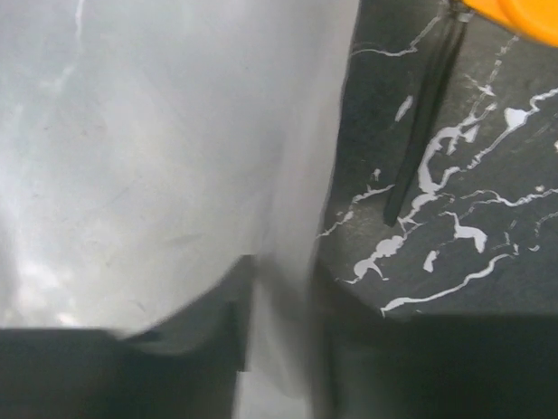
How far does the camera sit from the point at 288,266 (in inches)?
7.38

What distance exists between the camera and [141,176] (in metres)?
0.184

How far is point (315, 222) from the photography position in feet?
0.576

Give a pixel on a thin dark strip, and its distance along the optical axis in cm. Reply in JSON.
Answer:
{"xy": [428, 126], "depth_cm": 14.8}

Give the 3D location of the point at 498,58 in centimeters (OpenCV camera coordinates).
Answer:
(7.6, -5.2, 13.3)

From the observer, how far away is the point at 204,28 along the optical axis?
0.148 m

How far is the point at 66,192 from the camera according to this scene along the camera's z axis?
19.7 cm

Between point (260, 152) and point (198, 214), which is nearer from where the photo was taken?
point (260, 152)

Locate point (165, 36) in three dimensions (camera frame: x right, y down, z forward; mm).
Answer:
(-44, -67, 152)

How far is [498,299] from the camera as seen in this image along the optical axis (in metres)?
0.175

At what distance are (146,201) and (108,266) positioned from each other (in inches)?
2.05

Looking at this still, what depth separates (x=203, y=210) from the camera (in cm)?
18.5

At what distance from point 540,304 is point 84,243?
22.5cm

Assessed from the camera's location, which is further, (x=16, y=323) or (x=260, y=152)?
(x=16, y=323)

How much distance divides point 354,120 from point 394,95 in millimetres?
17

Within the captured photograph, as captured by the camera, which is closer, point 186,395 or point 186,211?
point 186,395

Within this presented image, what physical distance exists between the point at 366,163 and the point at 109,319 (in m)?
0.178

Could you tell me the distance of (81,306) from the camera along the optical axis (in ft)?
0.768
